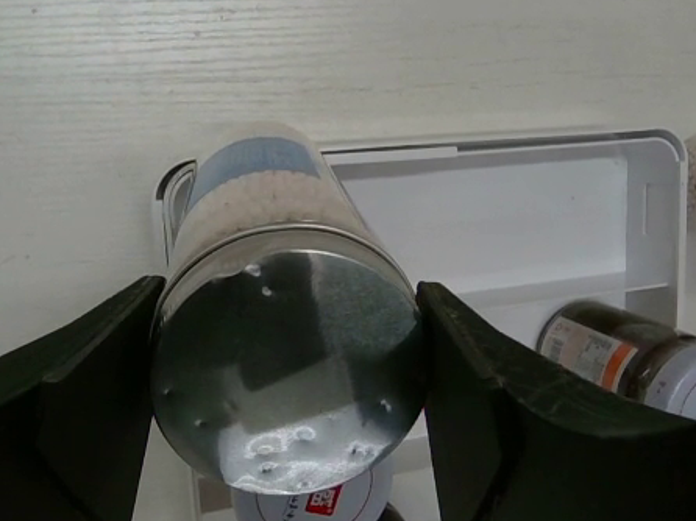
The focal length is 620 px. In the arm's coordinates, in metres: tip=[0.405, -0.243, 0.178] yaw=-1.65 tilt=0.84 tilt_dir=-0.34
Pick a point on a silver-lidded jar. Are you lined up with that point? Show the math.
Silver-lidded jar: at (287, 376)
Spot straight below the gripper: (290, 294)
Error right in the image ~ -0.008 m
Error up in the image ~ -0.010 m
Image right, in the arm's axes = (cos(yaw), sin(yaw)) = (cos(-1.65), sin(-1.65)) = (-0.079, -0.997)
Image up, in the arm's axes = (-sin(yaw), cos(yaw)) = (0.997, -0.079)
Move = error right * image right + error up * image up = -0.008 * (-0.079, -0.997) + (-0.010) * (0.997, -0.079) = (-0.009, 0.009) m
New position = tip + move = (0.405, -0.243) + (-0.009, 0.009) = (0.396, -0.234) m
Length of the move = sqrt((-0.009)**2 + 0.009**2) = 0.013 m
Lined up (within 0.02 m)? 0.013 < 0.02, so yes
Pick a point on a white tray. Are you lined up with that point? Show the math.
White tray: at (528, 223)
Spot straight below the gripper: (290, 294)
Error right in the image ~ 0.172 m
Error up in the image ~ 0.003 m
Image right, in the arm's axes = (cos(yaw), sin(yaw)) = (cos(-1.65), sin(-1.65)) = (-0.079, -0.997)
Image up, in the arm's axes = (-sin(yaw), cos(yaw)) = (0.997, -0.079)
Move = error right * image right + error up * image up = 0.172 * (-0.079, -0.997) + 0.003 * (0.997, -0.079) = (-0.011, -0.172) m
New position = tip + move = (0.405, -0.243) + (-0.011, -0.172) = (0.394, -0.415) m
Length of the move = sqrt((-0.011)**2 + (-0.172)**2) = 0.172 m
Lined up (within 0.02 m)? 0.172 >= 0.02, so no
